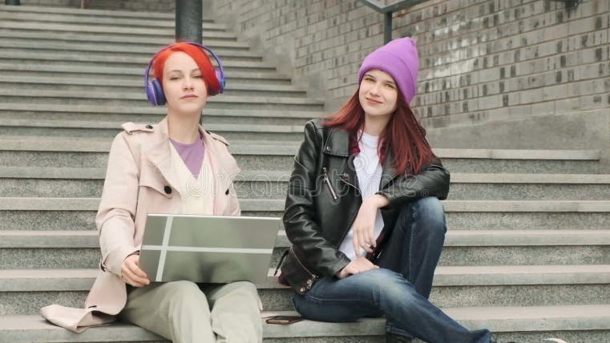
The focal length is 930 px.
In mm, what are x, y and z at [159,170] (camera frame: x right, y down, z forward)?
(-424, -3, 2718)

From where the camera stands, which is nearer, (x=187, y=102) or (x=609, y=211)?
(x=187, y=102)

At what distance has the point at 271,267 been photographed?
3.44 meters

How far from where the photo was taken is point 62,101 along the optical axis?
6022mm

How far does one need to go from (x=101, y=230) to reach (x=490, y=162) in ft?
7.88

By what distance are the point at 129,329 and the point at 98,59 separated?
14.8ft

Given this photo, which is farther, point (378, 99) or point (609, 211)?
point (609, 211)

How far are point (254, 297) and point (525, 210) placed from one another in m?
1.68

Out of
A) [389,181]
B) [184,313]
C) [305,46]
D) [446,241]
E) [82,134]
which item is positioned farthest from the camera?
[305,46]

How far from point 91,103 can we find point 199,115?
134 inches

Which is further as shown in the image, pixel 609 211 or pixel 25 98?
pixel 25 98

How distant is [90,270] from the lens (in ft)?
10.6

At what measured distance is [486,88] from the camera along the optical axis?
217 inches

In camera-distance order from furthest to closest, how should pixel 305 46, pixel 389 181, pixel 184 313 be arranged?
pixel 305 46
pixel 389 181
pixel 184 313

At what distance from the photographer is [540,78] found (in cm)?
505

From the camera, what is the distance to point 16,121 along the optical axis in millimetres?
5158

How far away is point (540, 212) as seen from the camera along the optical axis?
3965mm

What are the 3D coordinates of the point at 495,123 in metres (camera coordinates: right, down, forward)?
(1.09, -0.27, 5.34)

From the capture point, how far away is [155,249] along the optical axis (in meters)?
2.47

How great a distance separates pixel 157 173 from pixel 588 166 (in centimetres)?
265

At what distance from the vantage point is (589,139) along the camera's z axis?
472 centimetres

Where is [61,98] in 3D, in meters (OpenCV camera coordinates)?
(-1.56, -0.47, 6.01)

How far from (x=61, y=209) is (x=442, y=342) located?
1614 mm
